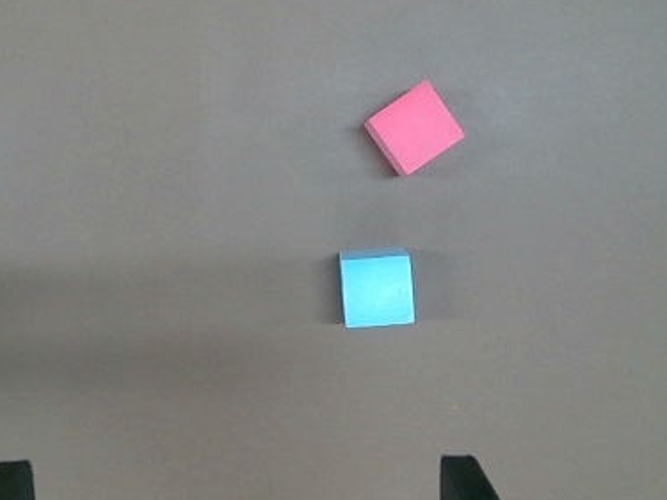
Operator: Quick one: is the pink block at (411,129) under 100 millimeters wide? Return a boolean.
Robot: true
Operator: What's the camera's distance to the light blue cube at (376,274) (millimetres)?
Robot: 595
